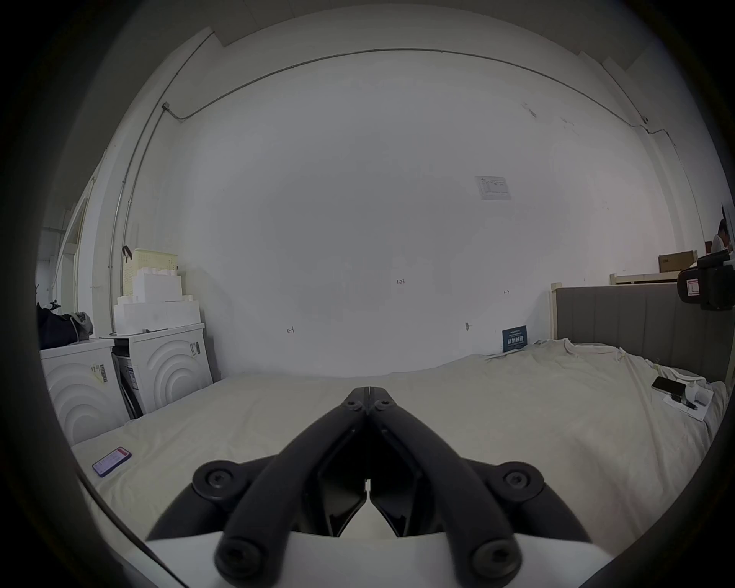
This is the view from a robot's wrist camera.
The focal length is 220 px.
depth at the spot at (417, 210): 112.7 cm
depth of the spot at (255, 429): 55.3 cm
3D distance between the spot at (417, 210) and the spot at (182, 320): 151.8 cm
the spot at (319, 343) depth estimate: 116.5 cm
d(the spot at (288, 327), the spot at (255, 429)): 68.3 cm
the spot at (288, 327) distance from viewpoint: 118.2 cm
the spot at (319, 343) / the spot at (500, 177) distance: 150.6 cm
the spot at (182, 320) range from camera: 97.7 cm
